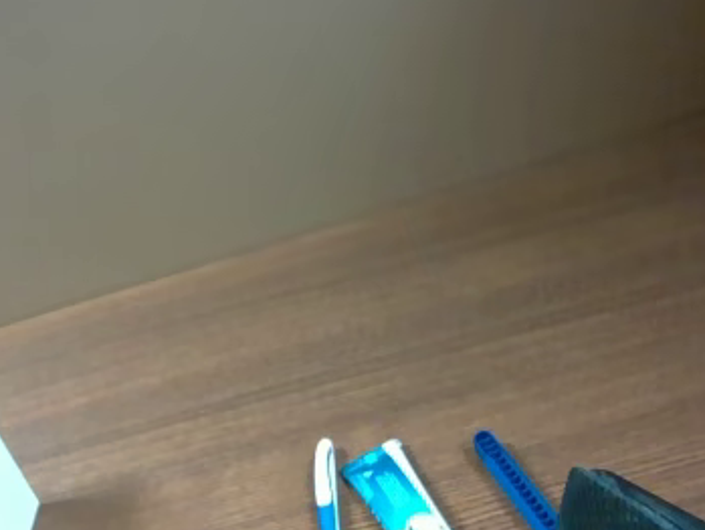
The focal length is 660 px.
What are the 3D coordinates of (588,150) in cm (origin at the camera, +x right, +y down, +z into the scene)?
(21.8, -10.7, 64.7)

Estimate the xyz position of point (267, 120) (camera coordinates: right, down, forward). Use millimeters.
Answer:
(-77, -128, 576)

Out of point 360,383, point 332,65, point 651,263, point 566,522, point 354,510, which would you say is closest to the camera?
point 566,522

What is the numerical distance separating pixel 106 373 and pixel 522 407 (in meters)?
0.302

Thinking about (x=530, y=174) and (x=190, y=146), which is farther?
(x=530, y=174)

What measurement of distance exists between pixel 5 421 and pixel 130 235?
20.5 centimetres

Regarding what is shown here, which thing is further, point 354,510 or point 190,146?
point 190,146

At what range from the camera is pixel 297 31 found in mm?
550

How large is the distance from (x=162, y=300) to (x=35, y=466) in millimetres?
198

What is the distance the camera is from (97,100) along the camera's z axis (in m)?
0.535

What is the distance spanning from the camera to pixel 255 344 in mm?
474

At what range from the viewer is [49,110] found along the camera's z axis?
529mm

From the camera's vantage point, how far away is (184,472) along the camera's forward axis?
0.372 meters

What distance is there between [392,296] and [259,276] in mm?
134

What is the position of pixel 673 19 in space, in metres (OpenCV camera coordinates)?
(0.283, -0.220, 0.623)

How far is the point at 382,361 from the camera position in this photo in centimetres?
42.6

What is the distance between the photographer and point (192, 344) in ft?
1.616

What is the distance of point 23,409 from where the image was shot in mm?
463

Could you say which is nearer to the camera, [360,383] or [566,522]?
[566,522]

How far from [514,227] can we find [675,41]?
0.253m

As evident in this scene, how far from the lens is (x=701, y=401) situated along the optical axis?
1.128 feet

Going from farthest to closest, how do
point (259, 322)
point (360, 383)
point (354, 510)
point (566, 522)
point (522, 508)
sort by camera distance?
point (259, 322) → point (360, 383) → point (354, 510) → point (522, 508) → point (566, 522)

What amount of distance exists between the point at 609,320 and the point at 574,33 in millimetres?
309
